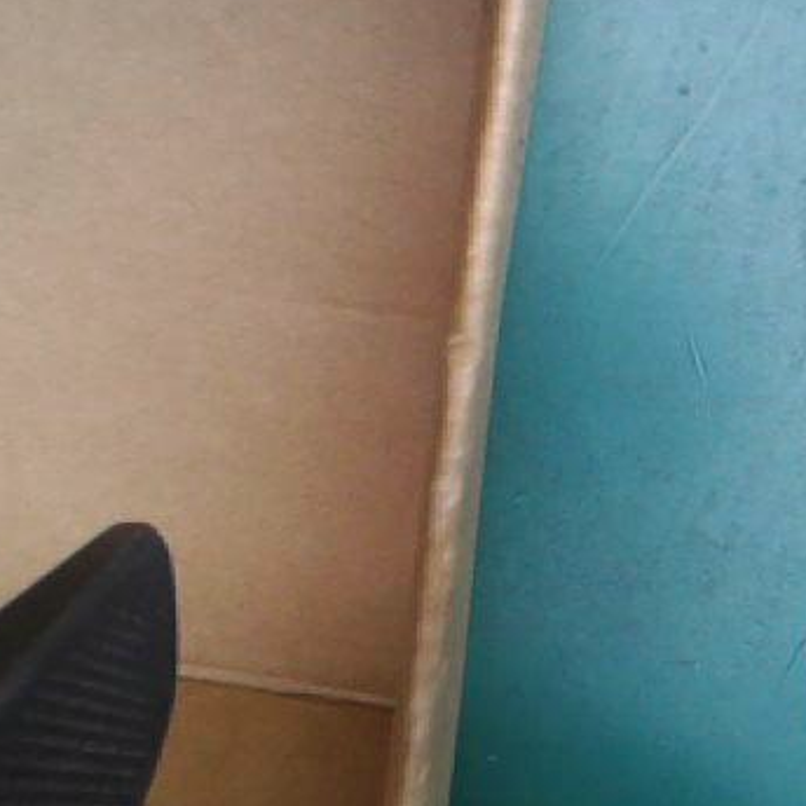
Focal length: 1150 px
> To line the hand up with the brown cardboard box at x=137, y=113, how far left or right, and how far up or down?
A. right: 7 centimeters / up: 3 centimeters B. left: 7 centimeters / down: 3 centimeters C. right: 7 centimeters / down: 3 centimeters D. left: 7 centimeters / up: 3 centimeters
D
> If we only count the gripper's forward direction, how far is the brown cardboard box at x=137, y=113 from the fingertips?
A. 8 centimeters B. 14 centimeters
B
